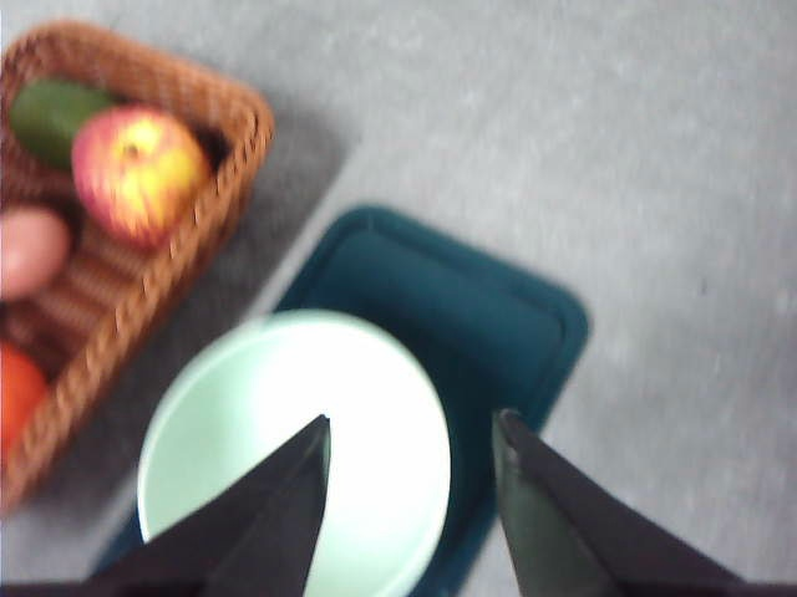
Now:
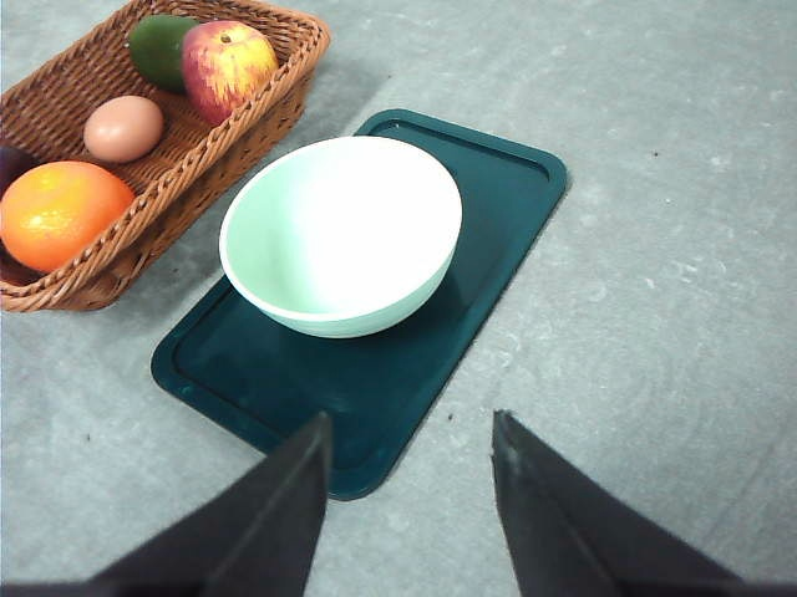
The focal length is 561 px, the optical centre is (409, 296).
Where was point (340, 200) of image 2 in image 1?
[297, 394]
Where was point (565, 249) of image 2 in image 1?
[584, 442]
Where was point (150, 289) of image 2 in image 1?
[77, 480]
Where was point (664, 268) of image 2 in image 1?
[706, 480]
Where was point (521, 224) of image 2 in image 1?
[528, 404]
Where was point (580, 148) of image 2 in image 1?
[606, 275]
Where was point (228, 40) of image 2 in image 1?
[135, 153]
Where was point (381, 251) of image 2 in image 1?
[352, 454]
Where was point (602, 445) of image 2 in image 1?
out of view
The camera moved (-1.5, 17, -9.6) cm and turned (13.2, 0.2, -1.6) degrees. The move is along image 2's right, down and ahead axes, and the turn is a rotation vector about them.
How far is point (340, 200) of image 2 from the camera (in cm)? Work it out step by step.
Match in image 1: (297, 394)
Lens distortion: small
Corrected for the turn = (297, 394) rotated by (-13.2, -0.2, 1.6) degrees = (282, 532)
Shift in y = 532 − 200 = 332 px
Pixels from centre = 532 − 296 = 236 px
Depth = (focal length × move down − pixels from centre × move ahead) / shift = (561 × 17 − 236 × (-9.6)) / 332 = (9537 − (-2265.6)) / 332 = 11802.6 / 332 = 35.6 cm
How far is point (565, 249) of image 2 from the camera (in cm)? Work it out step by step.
Match in image 1: (584, 442)
Lens distortion: small
Corrected for the turn = (584, 442) rotated by (-13.2, -0.2, 1.6) degrees = (592, 597)
Shift in y = 597 − 249 = 348 px
Pixels from centre = 597 − 296 = 301 px
Depth = (focal length × move down − pixels from centre × move ahead) / shift = (561 × 17 − 301 × (-9.6)) / 348 = (9537 − (-2889.6)) / 348 = 12426.6 / 348 = 35.7 cm
